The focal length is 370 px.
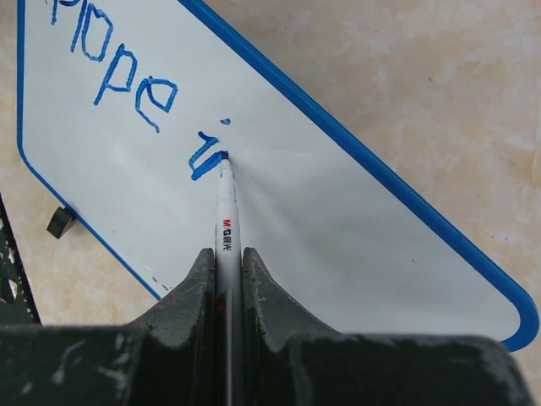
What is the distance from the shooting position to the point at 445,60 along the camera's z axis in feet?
1.10

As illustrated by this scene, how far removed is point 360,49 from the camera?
1.090 feet

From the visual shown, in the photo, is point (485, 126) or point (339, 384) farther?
point (485, 126)

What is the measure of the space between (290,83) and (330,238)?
2.96 inches

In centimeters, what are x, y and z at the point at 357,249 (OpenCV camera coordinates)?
(4.1, 2.2, 17.5)

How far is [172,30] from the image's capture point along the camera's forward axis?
159 millimetres

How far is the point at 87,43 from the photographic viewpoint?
0.613 ft

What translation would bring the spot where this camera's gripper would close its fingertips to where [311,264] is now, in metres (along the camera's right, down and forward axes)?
(0.036, 0.011, 0.046)

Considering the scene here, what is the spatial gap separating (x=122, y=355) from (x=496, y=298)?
0.541 feet

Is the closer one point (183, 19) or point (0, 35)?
point (183, 19)

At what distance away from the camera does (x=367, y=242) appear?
171 mm

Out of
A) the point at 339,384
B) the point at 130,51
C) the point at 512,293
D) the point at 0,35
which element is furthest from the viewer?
the point at 0,35

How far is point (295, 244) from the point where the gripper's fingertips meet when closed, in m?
0.05

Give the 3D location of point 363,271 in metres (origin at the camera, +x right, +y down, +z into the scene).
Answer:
(0.044, 0.033, 0.181)

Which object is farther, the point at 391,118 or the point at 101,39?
the point at 391,118

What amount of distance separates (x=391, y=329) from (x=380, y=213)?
7.1cm

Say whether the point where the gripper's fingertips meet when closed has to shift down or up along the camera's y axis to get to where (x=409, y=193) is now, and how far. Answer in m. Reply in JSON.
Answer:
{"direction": "up", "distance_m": 0.025}

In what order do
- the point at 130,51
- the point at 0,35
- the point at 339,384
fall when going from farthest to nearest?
the point at 0,35 → the point at 130,51 → the point at 339,384

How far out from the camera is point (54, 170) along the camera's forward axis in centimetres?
26.8

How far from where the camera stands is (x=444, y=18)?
0.34 m

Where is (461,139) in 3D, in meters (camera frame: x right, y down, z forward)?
(0.167, -0.055, 0.333)

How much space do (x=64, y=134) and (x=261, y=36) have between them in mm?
190

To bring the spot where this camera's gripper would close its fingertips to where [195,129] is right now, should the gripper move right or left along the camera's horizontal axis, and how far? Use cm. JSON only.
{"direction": "left", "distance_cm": 2.3}

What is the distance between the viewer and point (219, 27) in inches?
5.80

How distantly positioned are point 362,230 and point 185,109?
0.10 metres

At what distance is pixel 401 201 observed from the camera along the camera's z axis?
152 mm

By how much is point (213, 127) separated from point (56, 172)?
0.546 ft
